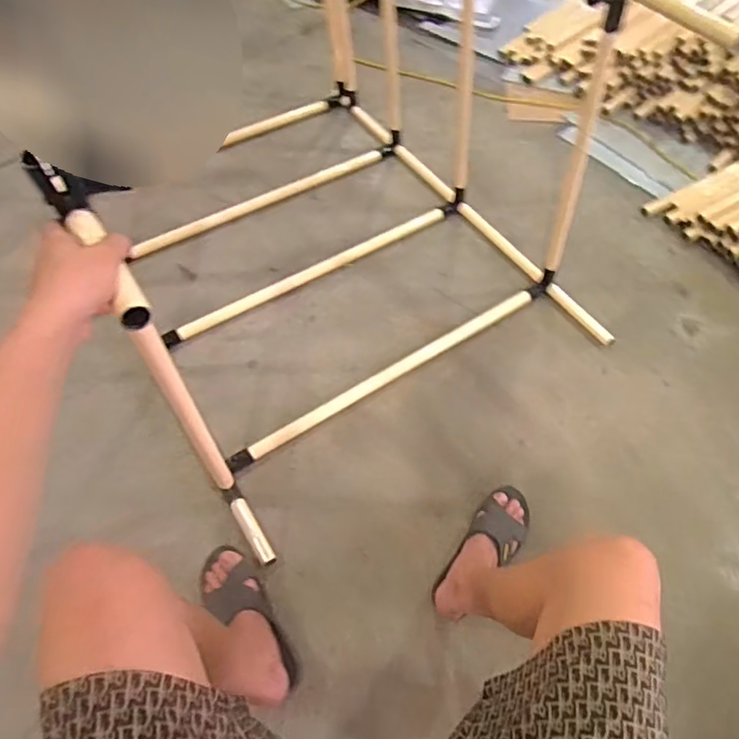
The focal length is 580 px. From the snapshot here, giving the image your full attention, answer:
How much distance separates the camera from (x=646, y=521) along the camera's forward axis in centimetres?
103.3

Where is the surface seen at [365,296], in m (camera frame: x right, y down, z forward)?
(-0.001, -0.167, 1.345)

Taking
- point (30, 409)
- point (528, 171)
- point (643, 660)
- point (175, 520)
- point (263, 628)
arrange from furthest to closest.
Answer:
point (528, 171)
point (175, 520)
point (263, 628)
point (643, 660)
point (30, 409)

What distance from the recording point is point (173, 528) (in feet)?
3.61

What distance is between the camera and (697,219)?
1.36 metres

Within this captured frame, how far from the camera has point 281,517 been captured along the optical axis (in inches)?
42.89

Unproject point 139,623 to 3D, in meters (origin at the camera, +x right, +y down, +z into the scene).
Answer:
(-0.197, 0.223, 0.534)

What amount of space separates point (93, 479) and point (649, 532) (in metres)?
0.99

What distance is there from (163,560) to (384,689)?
0.44m

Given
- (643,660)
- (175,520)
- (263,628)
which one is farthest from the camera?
(175,520)

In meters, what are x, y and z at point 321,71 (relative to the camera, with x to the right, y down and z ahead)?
(-0.152, -1.015, 2.016)

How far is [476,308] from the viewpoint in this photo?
4.576 feet

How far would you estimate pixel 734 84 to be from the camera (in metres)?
1.50

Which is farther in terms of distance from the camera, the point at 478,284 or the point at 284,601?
the point at 478,284

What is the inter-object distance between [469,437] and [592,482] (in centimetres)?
25.4

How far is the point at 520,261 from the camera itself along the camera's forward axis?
134.6 cm

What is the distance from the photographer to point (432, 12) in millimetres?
2218

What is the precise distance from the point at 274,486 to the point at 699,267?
115.7 centimetres

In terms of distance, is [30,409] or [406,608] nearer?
[30,409]

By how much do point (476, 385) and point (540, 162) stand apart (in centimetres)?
97.5

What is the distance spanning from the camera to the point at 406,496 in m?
1.08

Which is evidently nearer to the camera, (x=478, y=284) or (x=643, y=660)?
(x=643, y=660)

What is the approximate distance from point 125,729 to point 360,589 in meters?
0.56
